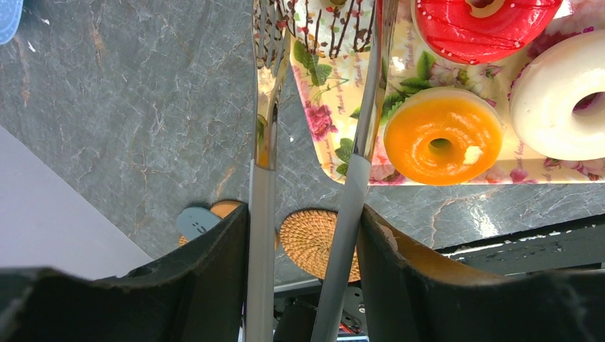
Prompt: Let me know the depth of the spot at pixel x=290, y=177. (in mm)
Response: 295 mm

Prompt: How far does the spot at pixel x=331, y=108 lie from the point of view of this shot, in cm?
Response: 23.7 cm

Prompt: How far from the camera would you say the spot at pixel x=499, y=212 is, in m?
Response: 0.243 m

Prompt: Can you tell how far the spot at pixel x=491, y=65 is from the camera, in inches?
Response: 7.2 in

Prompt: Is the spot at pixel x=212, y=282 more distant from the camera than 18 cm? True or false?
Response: False

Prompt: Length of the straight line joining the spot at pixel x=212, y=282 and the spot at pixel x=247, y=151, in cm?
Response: 21.8 cm

